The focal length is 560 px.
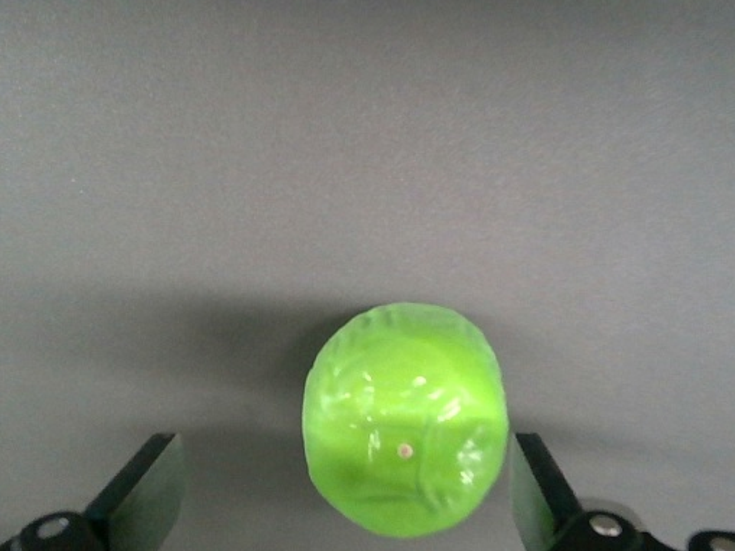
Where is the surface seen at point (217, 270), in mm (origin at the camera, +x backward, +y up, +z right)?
(-227, 2, -61)

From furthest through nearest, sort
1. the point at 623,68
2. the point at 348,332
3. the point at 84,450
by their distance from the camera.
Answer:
the point at 84,450, the point at 623,68, the point at 348,332

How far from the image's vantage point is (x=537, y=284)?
0.721 feet

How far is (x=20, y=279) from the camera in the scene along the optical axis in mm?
232

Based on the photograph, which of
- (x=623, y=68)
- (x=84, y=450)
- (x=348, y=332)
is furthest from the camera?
(x=84, y=450)

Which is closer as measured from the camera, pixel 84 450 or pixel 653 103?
pixel 653 103

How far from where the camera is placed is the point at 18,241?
230 mm

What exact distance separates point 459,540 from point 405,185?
0.146m

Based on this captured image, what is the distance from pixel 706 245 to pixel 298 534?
0.661 feet

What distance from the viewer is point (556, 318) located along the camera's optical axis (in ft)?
0.724

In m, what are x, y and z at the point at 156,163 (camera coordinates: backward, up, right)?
(-0.224, 0.045, -0.085)

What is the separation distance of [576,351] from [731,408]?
0.215 feet

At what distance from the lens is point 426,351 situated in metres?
0.157

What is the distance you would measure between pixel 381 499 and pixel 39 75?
21.0cm

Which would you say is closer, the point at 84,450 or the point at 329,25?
the point at 329,25

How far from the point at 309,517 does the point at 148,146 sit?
166mm

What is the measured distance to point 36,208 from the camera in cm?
22.9

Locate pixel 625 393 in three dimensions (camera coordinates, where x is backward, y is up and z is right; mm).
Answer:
(-222, -47, 103)

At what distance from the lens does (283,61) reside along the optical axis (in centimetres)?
21.8

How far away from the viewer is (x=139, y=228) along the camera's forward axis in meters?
0.227

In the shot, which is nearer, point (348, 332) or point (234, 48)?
point (348, 332)

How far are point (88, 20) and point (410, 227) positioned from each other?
15.4 centimetres

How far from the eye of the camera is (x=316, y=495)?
9.16 inches
